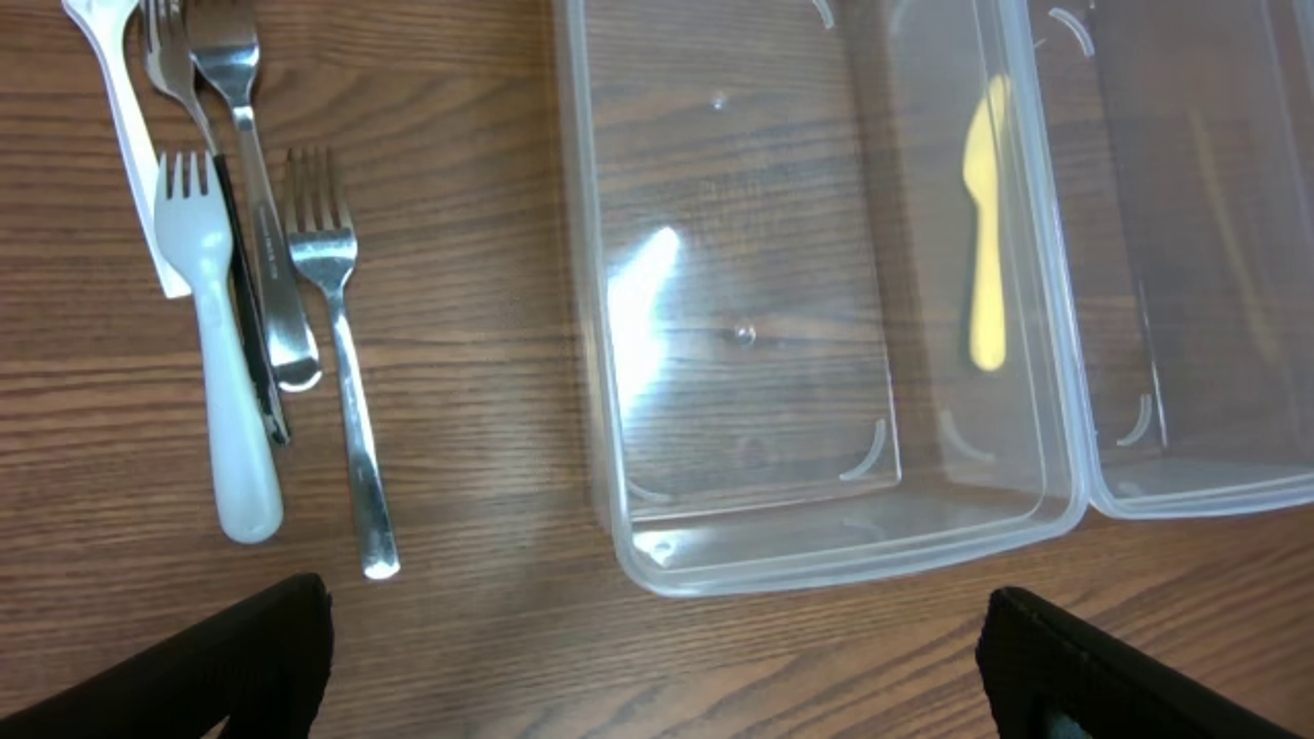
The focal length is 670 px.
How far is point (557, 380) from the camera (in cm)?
30.0
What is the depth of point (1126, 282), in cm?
40.3
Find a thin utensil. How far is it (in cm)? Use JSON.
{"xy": [194, 232], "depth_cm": 25.8}
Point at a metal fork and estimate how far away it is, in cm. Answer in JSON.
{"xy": [171, 70], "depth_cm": 26.7}
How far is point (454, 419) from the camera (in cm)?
28.5
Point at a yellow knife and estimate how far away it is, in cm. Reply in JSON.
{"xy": [988, 329], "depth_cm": 29.6}
